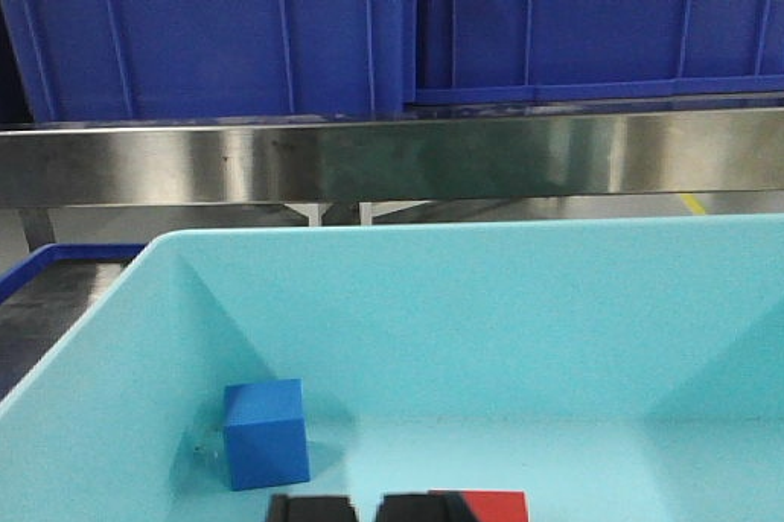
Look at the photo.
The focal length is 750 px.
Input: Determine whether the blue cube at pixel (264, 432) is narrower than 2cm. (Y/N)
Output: N
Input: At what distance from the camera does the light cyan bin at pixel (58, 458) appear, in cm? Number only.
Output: 23.8
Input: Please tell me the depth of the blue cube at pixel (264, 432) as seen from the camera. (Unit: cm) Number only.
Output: 31.7
